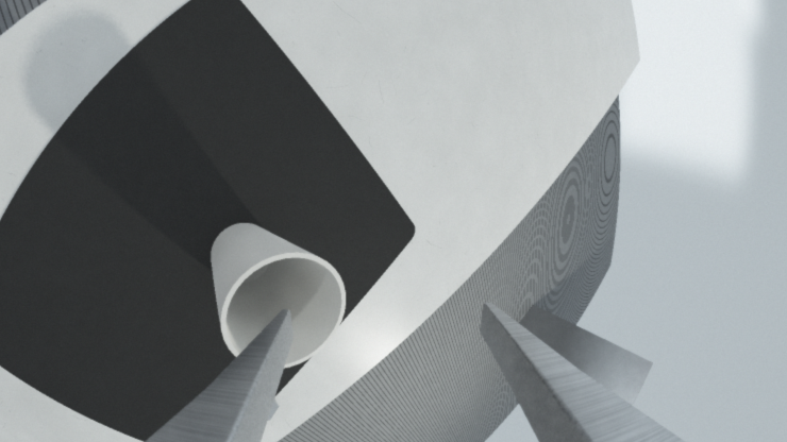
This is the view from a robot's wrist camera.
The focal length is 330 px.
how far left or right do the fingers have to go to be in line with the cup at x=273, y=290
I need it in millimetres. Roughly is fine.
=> About 83 mm left, I think.
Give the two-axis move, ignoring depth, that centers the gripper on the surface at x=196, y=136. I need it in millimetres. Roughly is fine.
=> Move 137 mm left and 85 mm up.
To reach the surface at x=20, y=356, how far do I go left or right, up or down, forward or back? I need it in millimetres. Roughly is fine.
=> Head 312 mm left, 82 mm down and 9 mm forward.
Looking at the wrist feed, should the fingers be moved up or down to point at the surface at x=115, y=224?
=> In the picture, up.
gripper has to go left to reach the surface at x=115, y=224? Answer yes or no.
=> yes
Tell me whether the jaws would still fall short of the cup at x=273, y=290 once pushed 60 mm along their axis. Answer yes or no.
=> yes
